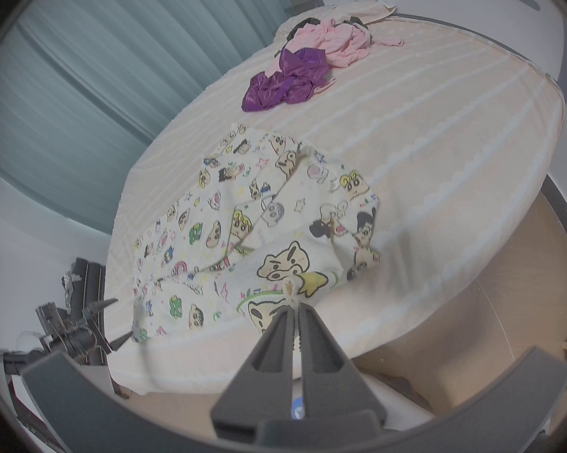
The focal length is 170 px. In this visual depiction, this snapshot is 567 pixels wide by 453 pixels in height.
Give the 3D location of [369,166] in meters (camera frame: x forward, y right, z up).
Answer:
(0.219, 0.122, 0.085)

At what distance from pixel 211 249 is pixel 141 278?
1.026 ft

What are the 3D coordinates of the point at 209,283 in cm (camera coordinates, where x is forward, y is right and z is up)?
(26.7, -12.4, -9.5)

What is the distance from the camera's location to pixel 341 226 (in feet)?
0.619

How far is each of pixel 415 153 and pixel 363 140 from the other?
0.084m

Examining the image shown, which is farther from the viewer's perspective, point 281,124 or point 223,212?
point 281,124

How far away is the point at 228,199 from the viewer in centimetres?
30.6

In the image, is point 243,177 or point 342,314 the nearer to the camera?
point 342,314

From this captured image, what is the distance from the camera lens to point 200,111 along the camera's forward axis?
68.1cm

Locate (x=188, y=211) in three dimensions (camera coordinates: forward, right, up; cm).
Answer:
(37.6, -22.7, 3.5)

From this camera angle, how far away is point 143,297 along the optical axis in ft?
1.143

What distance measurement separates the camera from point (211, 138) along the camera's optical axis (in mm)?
475

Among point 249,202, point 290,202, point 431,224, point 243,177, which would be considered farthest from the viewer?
point 243,177

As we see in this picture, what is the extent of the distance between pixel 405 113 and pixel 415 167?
121 millimetres

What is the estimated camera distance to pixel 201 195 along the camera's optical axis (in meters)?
0.371

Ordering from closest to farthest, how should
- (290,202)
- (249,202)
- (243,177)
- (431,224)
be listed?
(431,224)
(290,202)
(249,202)
(243,177)

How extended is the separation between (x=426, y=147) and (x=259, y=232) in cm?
28.0

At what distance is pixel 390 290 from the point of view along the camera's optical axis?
16.0 centimetres

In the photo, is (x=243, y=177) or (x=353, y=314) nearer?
(x=353, y=314)

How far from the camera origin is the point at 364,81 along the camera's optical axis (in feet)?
0.933

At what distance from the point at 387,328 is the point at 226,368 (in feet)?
0.747

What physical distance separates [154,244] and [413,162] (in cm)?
59.9

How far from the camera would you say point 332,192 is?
0.225 metres
